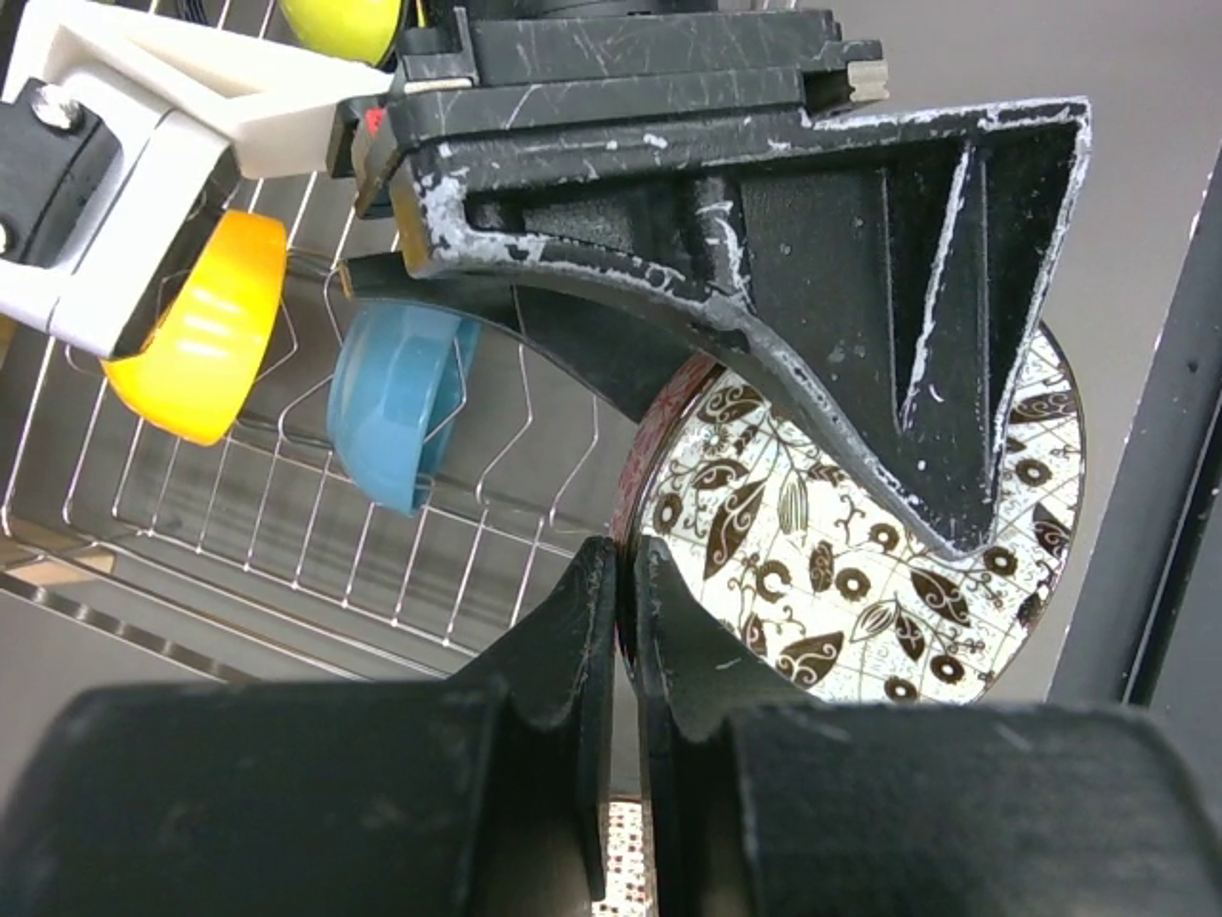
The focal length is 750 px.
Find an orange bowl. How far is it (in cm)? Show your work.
Location: (191, 335)
Edges: (145, 419), (287, 249)
Apparent size = √((287 - 145)² + (419 - 249)²) = 222 px
Actual size ≈ 9.9 cm
Distance = focal length · actual size / apparent size = 750 · 9.9 / 222 = 33.4 cm
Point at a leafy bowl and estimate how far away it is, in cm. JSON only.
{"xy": [802, 574], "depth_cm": 16.9}
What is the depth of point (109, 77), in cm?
10.6
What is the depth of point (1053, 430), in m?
0.159
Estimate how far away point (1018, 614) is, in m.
0.165
